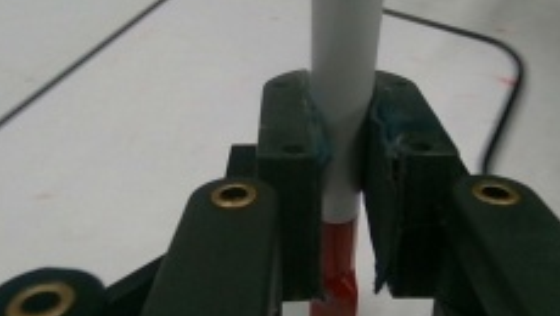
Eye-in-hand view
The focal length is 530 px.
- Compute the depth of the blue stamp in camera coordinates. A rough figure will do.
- not in this picture
